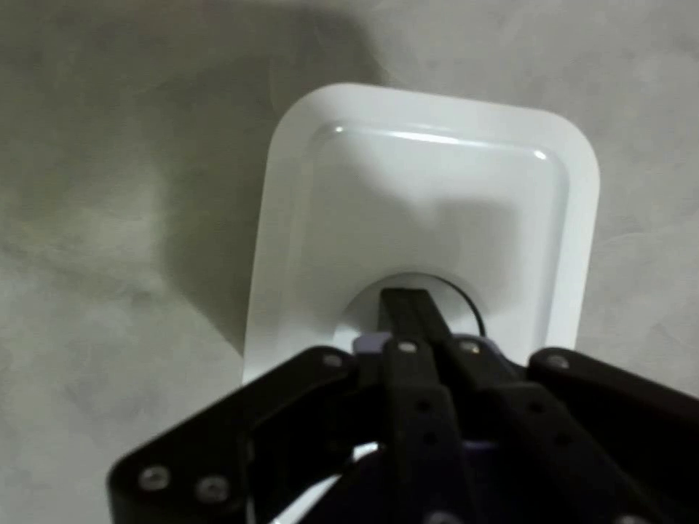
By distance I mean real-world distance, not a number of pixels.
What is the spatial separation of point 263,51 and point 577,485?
11.39 inches

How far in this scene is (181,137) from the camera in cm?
30.9

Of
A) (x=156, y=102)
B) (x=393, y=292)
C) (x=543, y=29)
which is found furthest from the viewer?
(x=543, y=29)

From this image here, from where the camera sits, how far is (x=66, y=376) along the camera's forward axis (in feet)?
1.05

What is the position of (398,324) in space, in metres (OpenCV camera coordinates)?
(0.013, 0.017, 0.145)

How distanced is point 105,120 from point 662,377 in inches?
15.47

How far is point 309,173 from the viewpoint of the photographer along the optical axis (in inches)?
6.17

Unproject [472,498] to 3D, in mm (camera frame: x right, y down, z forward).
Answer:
(17, 32, 75)

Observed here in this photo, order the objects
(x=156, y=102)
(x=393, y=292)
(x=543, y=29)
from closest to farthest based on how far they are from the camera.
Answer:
(x=393, y=292) < (x=156, y=102) < (x=543, y=29)

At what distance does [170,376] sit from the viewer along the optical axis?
0.33 metres

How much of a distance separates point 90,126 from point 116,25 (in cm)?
5.8

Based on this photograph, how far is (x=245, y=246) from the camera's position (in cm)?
32.4

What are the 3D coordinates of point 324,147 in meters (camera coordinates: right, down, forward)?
(-0.008, -0.034, 0.158)

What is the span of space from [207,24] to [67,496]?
0.999 feet

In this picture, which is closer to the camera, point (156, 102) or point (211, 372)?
point (156, 102)

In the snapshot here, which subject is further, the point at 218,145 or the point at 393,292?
the point at 218,145

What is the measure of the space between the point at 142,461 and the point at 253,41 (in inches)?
10.78

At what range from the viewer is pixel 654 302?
0.36 metres

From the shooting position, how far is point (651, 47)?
341mm

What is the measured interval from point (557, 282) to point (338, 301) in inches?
2.72

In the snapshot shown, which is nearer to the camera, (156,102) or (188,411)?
(156,102)

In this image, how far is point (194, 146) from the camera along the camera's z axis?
311 mm

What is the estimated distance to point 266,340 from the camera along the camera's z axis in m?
0.16
